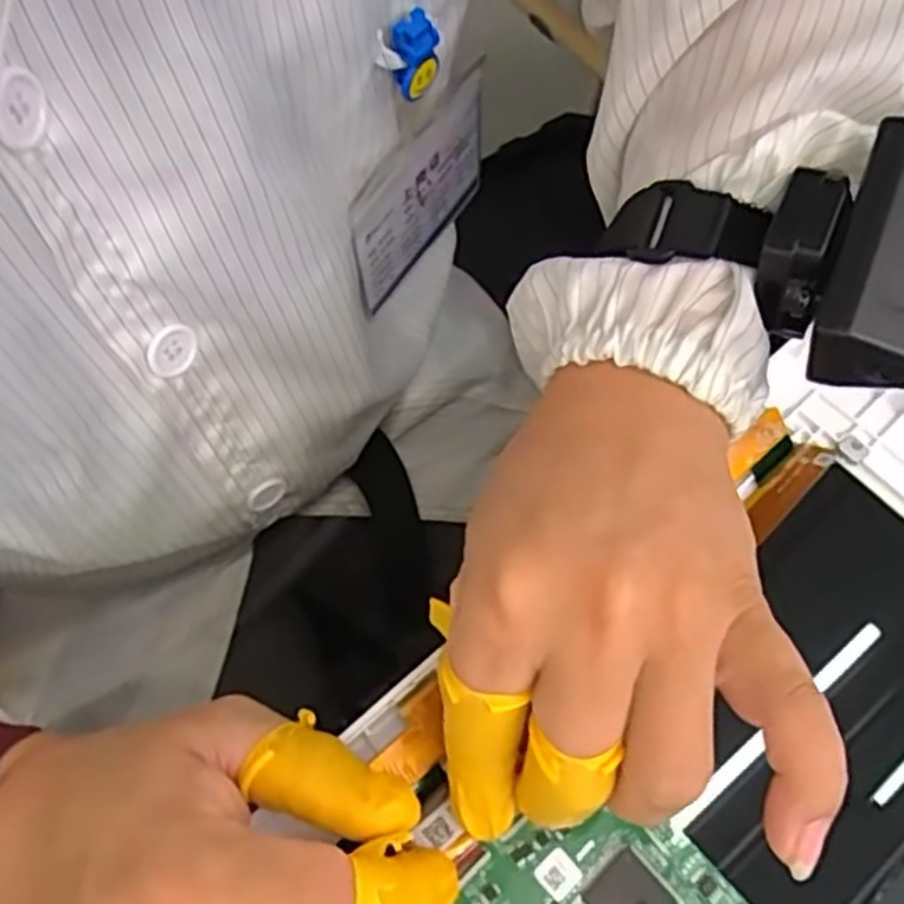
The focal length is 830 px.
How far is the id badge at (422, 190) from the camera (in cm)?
36.4
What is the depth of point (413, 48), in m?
0.295
